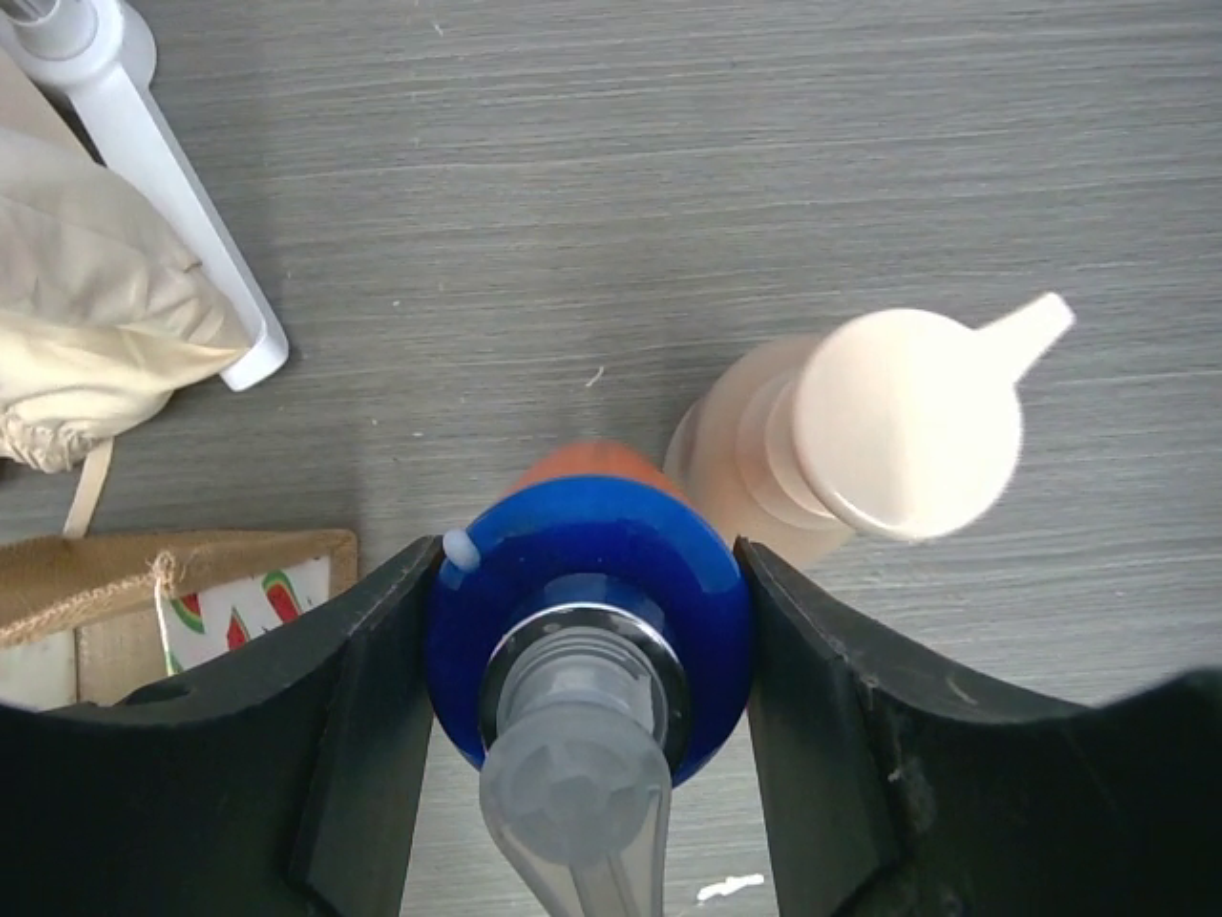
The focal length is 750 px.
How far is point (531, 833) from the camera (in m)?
0.085
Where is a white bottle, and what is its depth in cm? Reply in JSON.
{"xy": [881, 428], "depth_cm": 15.1}
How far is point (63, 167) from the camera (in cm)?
22.4
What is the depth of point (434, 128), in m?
0.362
